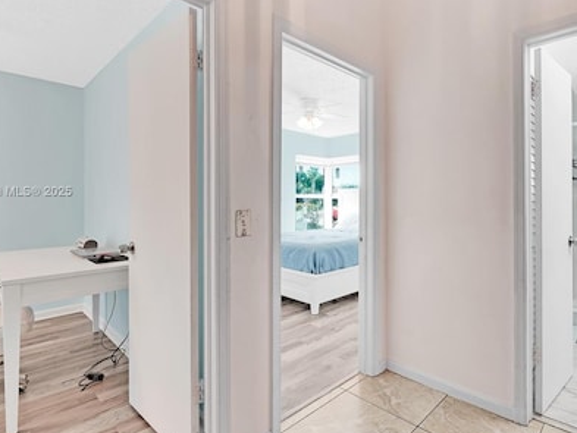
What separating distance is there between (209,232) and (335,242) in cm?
249

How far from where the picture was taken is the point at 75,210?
13.6ft

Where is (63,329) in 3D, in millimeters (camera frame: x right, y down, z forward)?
(-1897, 970, 3627)

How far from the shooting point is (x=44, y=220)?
4011 millimetres

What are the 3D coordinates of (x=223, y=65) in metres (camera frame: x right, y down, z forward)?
(-0.25, -0.64, 1.51)

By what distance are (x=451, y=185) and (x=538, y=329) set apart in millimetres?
895

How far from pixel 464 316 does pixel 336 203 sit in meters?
5.23

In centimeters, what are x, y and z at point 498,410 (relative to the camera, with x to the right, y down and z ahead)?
(113, 103, 177)

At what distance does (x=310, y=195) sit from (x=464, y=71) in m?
5.20

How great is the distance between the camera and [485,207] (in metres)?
1.76

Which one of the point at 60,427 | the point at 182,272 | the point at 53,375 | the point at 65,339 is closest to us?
the point at 182,272

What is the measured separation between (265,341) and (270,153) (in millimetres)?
880

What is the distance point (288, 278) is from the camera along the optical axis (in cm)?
384

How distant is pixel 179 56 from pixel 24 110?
118 inches

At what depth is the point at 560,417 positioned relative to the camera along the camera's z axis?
170 centimetres

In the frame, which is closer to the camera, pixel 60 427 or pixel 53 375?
pixel 60 427

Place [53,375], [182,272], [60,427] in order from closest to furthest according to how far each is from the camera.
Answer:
1. [182,272]
2. [60,427]
3. [53,375]

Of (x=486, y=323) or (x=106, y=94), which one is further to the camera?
(x=106, y=94)

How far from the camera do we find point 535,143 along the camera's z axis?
164 cm

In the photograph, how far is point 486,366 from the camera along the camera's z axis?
1819mm

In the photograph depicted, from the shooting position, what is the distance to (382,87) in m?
2.21

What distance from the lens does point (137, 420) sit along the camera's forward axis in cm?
212

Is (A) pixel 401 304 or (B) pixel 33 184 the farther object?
(B) pixel 33 184
